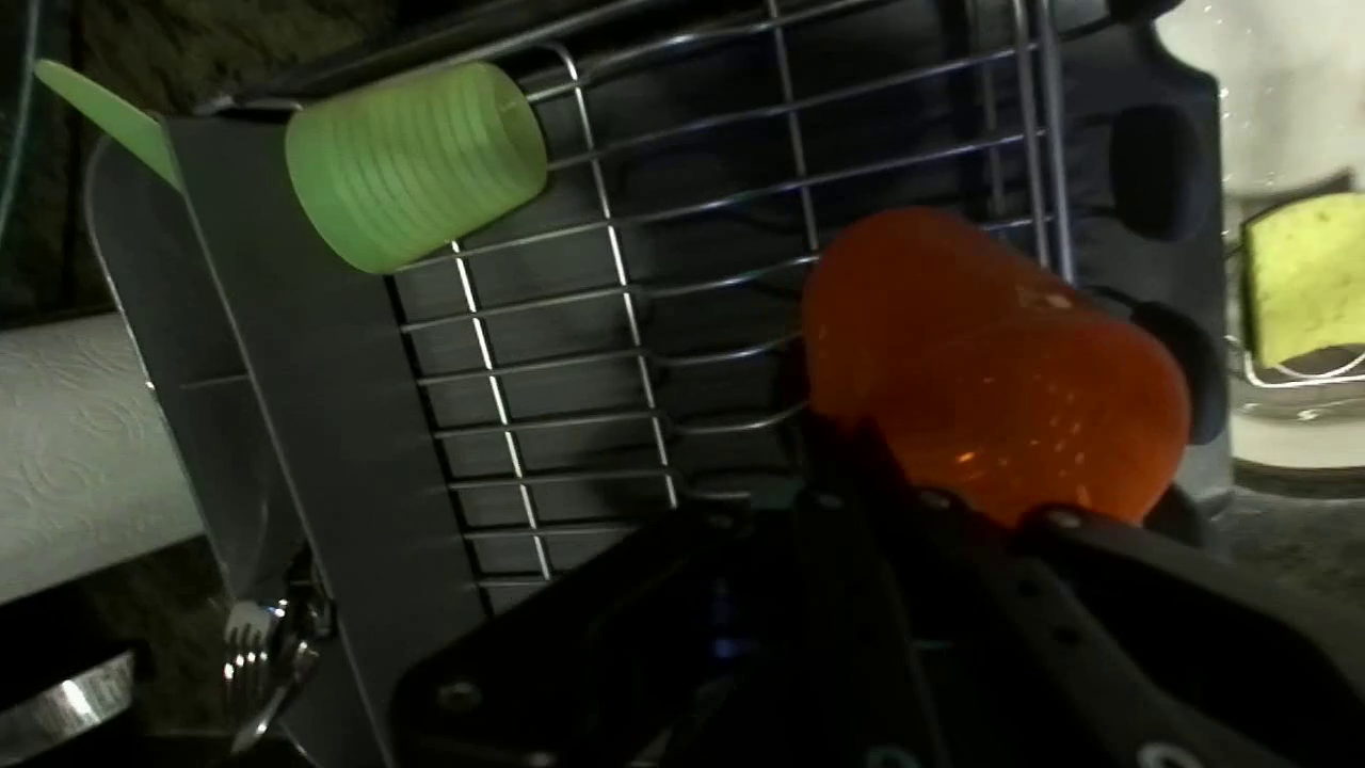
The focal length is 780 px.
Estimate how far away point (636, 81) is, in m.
0.34
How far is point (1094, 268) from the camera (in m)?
0.32
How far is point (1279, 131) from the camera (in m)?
0.48
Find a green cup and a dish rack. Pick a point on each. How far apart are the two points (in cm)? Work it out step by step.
Green cup: at (415, 166), depth ~ 30.8 cm
Dish rack: at (641, 289), depth ~ 36.7 cm
Offset across the image ~ 9.5 cm
Depth offset = 36.7 - 30.8 = 5.9 cm
Straight-line distance = sqrt(offset across the image**2 + depth offset**2) = sqrt(9.5**2 + 5.9**2) = 11.2 cm
